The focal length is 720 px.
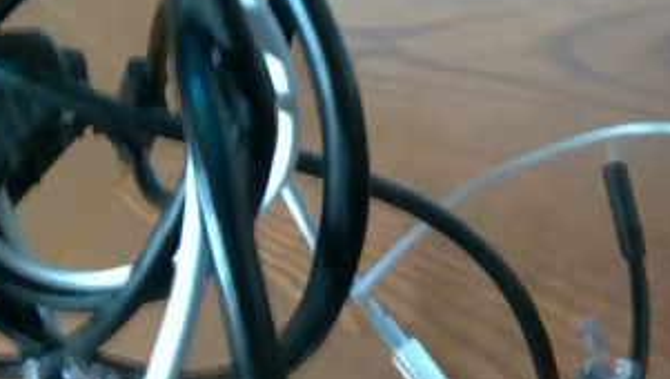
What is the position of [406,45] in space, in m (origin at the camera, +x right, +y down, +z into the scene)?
(0.064, -0.131, 0.657)

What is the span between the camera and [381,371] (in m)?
0.436

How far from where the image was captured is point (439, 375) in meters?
0.399

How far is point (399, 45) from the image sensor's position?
0.666m

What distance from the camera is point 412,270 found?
0.473m

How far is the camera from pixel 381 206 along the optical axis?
53.3cm

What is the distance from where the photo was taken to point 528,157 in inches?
17.61

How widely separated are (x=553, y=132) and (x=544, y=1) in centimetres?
14.7

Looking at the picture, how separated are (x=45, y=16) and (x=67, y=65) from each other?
761mm

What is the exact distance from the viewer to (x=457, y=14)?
637 millimetres

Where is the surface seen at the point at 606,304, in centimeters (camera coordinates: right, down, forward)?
(13.8, 5.8, 37.1)

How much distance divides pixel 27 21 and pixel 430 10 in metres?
0.457

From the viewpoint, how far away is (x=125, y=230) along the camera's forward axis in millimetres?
782

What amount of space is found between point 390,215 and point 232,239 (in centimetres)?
43.1

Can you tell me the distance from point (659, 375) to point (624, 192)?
106mm

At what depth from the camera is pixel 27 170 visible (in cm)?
13.3

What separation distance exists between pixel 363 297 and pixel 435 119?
165 mm

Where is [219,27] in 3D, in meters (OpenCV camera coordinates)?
(-0.015, -0.021, 0.093)
